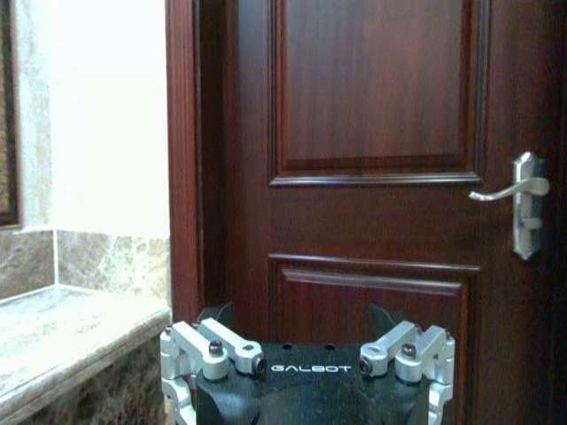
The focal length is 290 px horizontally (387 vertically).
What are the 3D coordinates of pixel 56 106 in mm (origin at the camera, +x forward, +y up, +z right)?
(742, 214, -603)

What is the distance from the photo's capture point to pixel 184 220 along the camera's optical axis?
2.019 feet

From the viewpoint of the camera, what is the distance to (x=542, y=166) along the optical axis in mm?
511

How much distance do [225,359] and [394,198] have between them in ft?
1.776

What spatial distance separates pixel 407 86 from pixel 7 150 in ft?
2.889

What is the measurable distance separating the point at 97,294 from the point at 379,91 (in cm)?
73.2

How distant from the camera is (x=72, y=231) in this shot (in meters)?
0.723

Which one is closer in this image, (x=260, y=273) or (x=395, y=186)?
(x=395, y=186)

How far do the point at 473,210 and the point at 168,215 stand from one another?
2.068 ft

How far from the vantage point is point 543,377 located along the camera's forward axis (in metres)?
0.525

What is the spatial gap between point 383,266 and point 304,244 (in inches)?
6.84

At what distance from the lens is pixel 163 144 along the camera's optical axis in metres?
0.647

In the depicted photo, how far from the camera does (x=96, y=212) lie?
708 mm

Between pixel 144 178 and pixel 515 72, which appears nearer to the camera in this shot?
pixel 515 72

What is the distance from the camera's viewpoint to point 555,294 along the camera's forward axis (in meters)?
0.510

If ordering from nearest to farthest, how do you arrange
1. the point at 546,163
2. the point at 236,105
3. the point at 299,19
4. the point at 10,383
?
the point at 10,383 → the point at 546,163 → the point at 299,19 → the point at 236,105

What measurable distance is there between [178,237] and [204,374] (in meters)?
0.537

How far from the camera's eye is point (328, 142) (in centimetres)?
63.2

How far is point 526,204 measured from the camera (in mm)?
509

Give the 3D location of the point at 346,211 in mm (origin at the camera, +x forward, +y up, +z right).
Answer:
(626, 8, 128)

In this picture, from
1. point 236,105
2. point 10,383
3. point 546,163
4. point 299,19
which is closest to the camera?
point 10,383

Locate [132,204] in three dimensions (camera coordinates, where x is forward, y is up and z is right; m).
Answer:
(0.674, 0.020, -0.365)

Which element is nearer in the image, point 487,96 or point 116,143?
point 487,96
